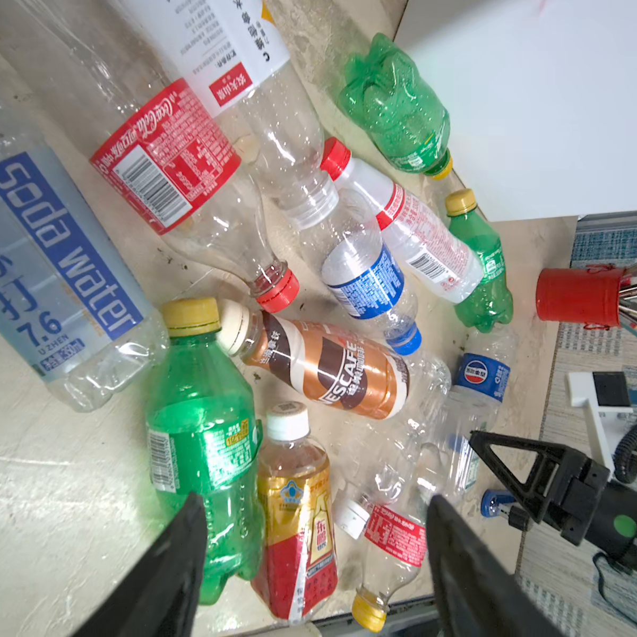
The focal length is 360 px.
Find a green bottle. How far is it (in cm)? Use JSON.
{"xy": [203, 425], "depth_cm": 18.5}
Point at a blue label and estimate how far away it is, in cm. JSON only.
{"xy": [482, 375], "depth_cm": 42.9}
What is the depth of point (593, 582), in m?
0.61
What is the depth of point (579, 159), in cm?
34.7
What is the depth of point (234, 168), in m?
0.19
